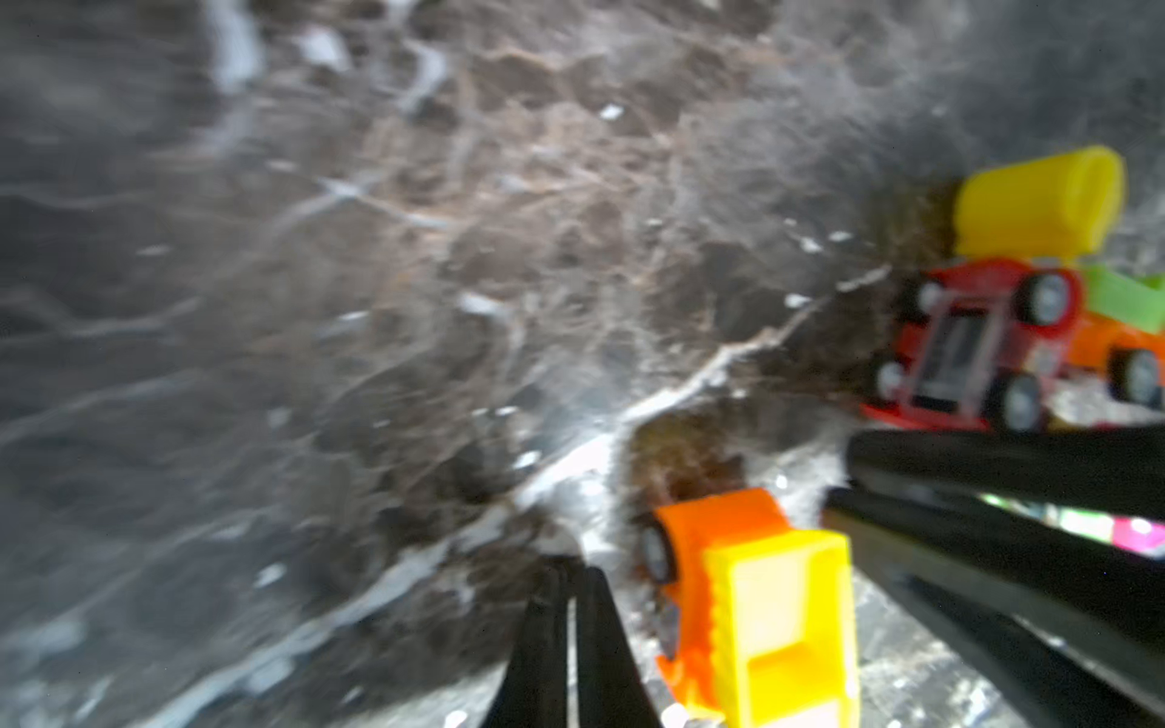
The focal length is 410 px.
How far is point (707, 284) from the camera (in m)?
0.097
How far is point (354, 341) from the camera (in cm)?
7.9
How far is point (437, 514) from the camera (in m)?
0.088
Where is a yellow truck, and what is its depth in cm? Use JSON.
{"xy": [781, 617], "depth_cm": 8.3}
